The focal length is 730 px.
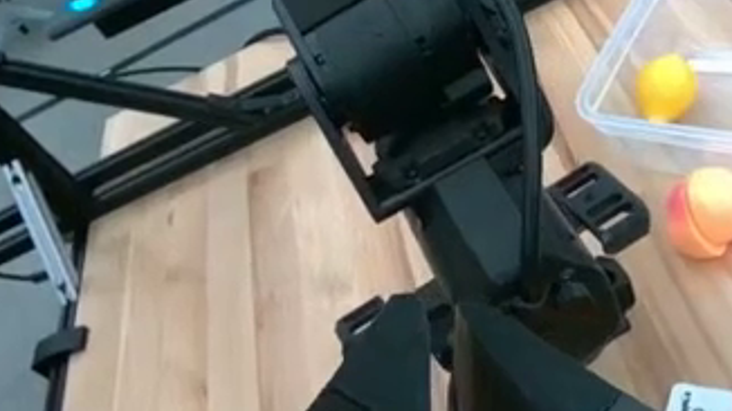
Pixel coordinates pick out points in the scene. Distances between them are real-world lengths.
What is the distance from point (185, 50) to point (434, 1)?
238.9 centimetres

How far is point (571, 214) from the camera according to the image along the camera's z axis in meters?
0.40

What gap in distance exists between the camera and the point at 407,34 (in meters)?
0.27

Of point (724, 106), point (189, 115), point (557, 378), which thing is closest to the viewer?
point (557, 378)

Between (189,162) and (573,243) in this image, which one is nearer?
(573,243)

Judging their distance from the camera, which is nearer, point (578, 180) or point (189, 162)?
point (578, 180)

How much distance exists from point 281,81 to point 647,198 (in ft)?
1.35

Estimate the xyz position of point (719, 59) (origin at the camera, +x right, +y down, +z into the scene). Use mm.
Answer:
(276, -114, 568)

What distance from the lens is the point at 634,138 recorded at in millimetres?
481

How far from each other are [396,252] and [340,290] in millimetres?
54

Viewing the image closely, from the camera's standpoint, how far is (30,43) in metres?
3.10

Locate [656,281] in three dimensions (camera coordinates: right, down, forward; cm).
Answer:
(18.8, 5.0, 47.3)

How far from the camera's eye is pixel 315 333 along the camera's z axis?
566 mm

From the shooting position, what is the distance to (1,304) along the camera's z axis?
2270 millimetres

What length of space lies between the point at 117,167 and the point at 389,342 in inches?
30.52

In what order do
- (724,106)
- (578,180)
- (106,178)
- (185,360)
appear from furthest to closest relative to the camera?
(106,178) → (185,360) → (724,106) → (578,180)

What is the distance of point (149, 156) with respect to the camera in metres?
0.80

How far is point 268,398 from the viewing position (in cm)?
54.4

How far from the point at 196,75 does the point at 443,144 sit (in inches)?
26.74

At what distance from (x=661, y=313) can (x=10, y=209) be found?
2.334 feet

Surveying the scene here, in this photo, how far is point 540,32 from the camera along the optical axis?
0.68 metres

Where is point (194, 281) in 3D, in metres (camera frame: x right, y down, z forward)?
(-0.158, 0.070, 0.664)

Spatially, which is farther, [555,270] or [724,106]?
[724,106]
